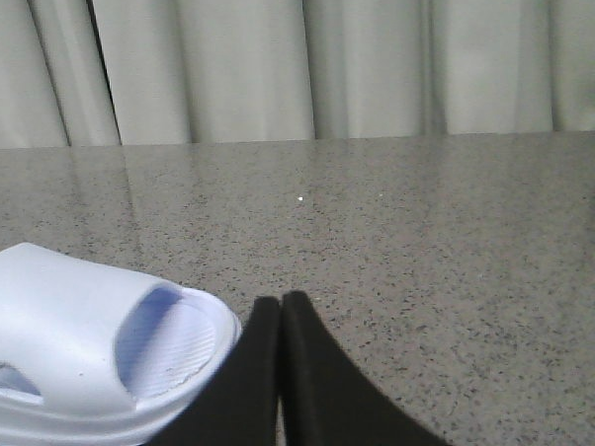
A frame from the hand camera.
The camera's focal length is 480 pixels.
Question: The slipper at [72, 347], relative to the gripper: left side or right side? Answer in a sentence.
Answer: With the gripper as reference, the slipper at [72, 347] sits to the left.

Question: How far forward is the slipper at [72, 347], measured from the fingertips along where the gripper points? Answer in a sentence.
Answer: Counting only the direction the gripper points, the slipper at [72, 347] is ahead of the jaw tips by 2.7 in.

